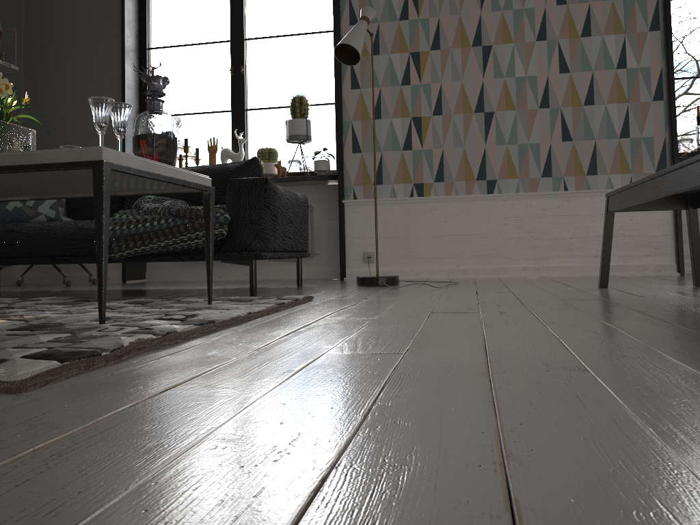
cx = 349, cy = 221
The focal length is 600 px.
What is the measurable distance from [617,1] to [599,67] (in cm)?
48

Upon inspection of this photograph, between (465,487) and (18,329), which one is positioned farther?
(18,329)

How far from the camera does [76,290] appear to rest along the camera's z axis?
12.8ft

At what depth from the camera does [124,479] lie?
1.78 feet

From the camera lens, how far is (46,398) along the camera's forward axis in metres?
0.85

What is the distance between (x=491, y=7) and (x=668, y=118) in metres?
1.45

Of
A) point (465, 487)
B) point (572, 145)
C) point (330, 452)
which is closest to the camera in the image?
point (465, 487)

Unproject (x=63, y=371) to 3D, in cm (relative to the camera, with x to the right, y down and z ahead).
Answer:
(-47, 25, 100)

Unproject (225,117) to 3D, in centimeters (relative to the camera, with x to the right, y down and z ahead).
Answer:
(-784, -653, 3800)

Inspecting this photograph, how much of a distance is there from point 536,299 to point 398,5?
9.65 ft

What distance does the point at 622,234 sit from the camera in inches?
163

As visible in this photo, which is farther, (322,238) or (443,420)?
(322,238)

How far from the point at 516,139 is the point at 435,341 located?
10.7 feet

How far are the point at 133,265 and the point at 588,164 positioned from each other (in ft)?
11.8

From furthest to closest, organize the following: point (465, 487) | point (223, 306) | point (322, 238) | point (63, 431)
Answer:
point (322, 238) > point (223, 306) > point (63, 431) > point (465, 487)

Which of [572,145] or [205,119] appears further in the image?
[205,119]

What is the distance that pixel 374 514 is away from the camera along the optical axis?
46 cm

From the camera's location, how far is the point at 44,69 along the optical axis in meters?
5.11

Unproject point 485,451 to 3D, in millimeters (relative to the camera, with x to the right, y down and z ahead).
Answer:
(135, 229, 600)

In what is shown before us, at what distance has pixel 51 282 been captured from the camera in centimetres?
496

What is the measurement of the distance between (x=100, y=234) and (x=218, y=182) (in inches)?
74.6

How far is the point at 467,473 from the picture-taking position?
54 centimetres

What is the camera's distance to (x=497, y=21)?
439 cm
